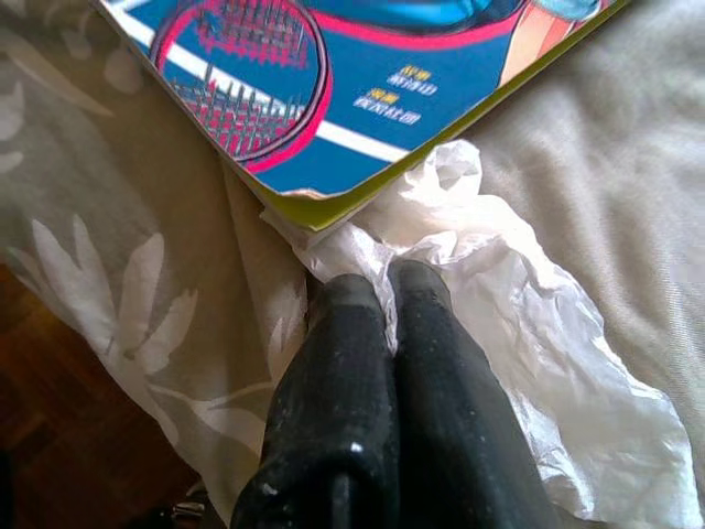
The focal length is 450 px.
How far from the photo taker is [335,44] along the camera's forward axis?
0.11m

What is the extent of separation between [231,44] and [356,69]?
0.098ft

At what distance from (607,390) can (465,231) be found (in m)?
0.05

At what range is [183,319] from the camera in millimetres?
126

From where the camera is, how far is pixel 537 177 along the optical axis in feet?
0.41

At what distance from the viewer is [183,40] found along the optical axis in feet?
0.34

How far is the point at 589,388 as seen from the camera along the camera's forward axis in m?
0.10

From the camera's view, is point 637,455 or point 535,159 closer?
point 637,455

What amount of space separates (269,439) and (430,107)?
82 millimetres

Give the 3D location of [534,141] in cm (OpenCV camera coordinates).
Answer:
(5.4, -3.5, 12.8)

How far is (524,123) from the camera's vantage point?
0.13 meters

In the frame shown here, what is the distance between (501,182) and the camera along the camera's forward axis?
0.13 m

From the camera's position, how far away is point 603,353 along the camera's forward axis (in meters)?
0.10

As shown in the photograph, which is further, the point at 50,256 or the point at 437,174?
the point at 50,256

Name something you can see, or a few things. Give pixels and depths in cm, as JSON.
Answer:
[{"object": "crumpled white tissue", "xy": [519, 330], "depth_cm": 10.1}]

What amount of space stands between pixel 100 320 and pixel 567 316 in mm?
127

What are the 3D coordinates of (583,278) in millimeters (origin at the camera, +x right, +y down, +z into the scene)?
(65, 4, 122)
